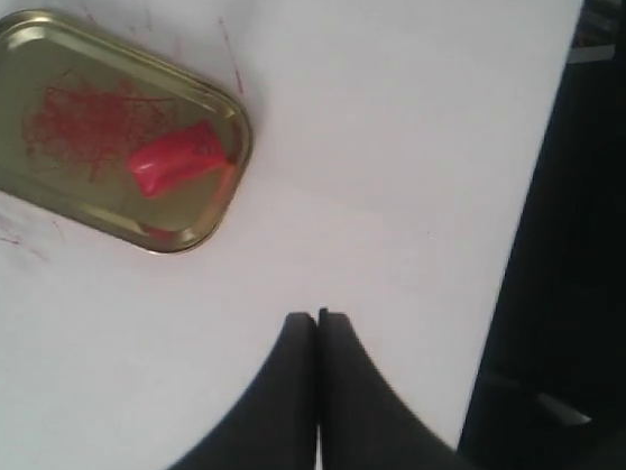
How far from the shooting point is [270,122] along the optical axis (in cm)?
27.3

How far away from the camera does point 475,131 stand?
11.04 inches

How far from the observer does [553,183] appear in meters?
0.305

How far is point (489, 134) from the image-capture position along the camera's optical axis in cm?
28.1

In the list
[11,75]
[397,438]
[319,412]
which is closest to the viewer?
[397,438]

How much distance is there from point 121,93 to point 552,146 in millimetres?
228

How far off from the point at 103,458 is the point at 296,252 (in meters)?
0.133

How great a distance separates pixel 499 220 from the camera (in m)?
0.282

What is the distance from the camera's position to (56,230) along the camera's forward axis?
0.267 meters

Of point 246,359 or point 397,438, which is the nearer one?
point 397,438

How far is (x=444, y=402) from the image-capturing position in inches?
11.10

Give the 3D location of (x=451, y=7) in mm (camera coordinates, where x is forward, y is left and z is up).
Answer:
(278, -70, 116)

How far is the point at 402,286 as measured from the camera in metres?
0.279

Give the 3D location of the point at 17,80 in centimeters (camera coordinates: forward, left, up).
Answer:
(26.1, 14.1, 7.4)

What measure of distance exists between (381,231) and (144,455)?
0.157m

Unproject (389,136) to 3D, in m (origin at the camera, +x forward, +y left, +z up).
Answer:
(0.277, -0.039, 0.050)

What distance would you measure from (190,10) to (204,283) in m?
0.135

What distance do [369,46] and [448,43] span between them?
0.040 meters

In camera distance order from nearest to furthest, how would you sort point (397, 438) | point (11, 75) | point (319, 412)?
point (397, 438) → point (319, 412) → point (11, 75)

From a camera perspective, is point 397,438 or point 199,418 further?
point 199,418

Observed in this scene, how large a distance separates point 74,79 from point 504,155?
0.216m

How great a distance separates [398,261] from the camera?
279 millimetres

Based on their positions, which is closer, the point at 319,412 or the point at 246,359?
the point at 319,412
